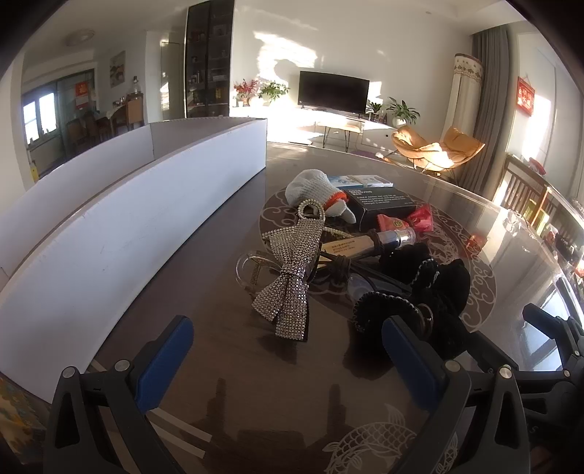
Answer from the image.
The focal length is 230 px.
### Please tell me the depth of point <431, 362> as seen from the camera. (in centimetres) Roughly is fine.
6 centimetres

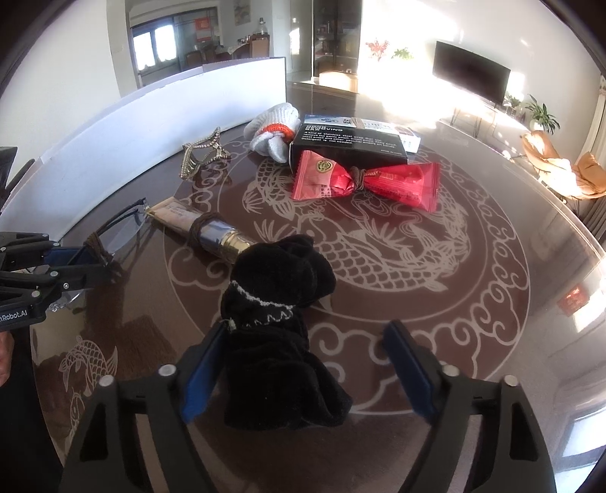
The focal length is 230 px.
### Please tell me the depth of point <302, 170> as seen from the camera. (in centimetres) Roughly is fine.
19 centimetres

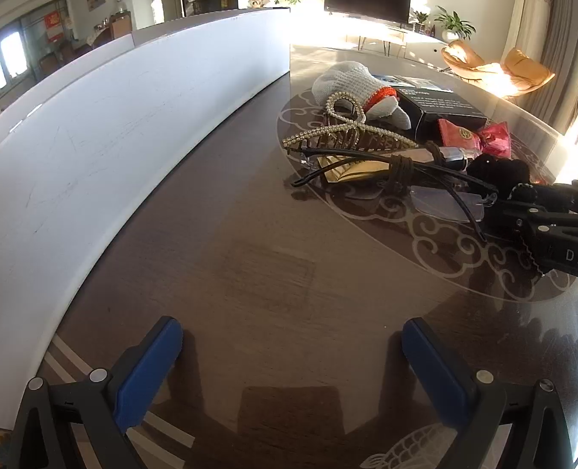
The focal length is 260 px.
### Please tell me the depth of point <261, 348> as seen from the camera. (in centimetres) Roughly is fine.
11 centimetres

